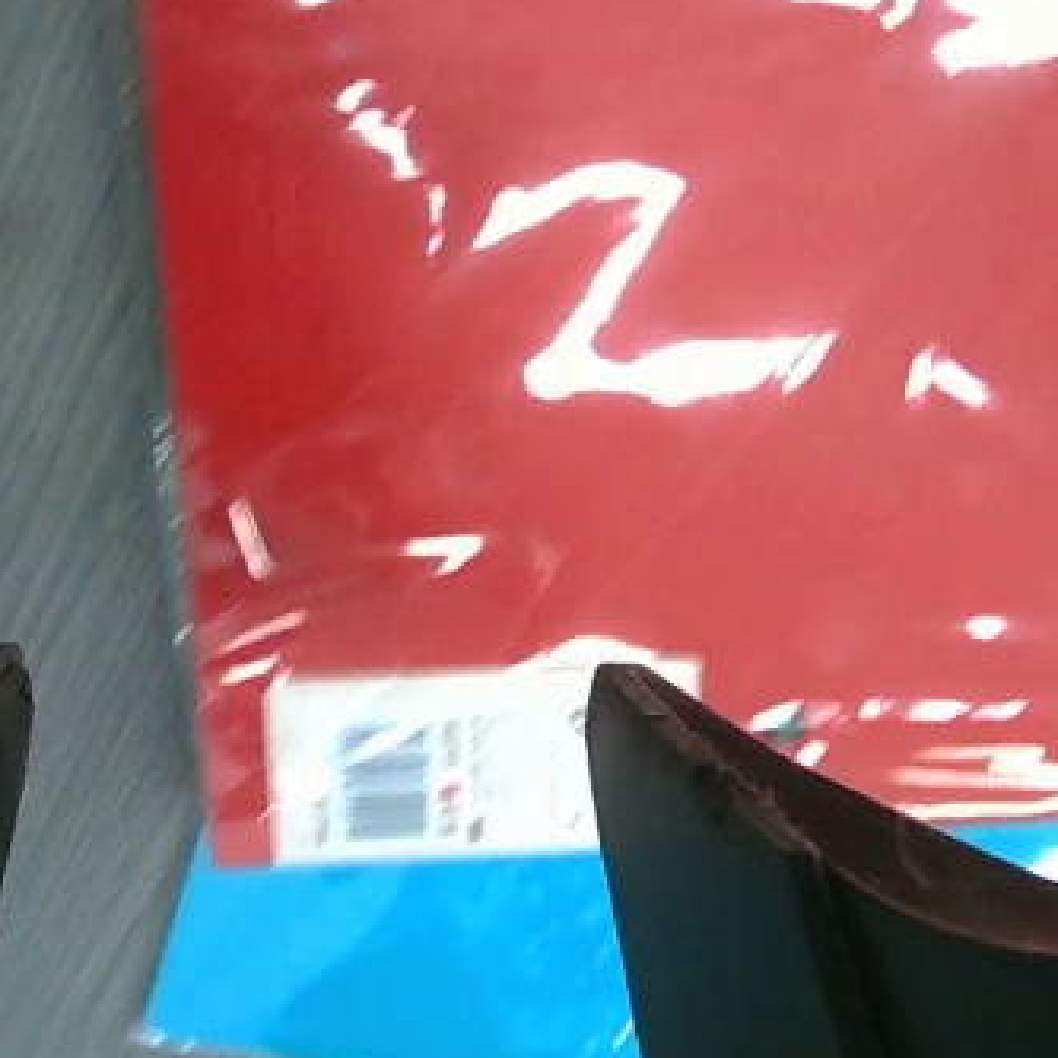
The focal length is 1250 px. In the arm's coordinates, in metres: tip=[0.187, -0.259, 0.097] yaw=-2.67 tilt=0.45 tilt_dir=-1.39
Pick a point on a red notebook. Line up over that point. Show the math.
Red notebook: at (760, 201)
Where the gripper would land: (271, 465)
Offset right in the image ≈ 0.075 m
Offset up in the image ≈ 0.043 m
Image right, in the arm's axes = (cos(yaw), sin(yaw)) = (cos(-2.67), sin(-2.67)) = (-0.891, -0.454)
Image up, in the arm's axes = (-sin(yaw), cos(yaw)) = (0.454, -0.891)
Move = offset right * image right + offset up * image up = 0.075 * (-0.891, -0.454) + 0.043 * (0.454, -0.891) = (-0.047, -0.072) m
New position = tip + move = (0.187, -0.259) + (-0.047, -0.072) = (0.140, -0.331) m
Distance to move = sqrt((-0.047)^2 + (-0.072)^2) = 0.086 m
Lined up before the move (within 0.02 m)? 0.086 >= 0.02, so no
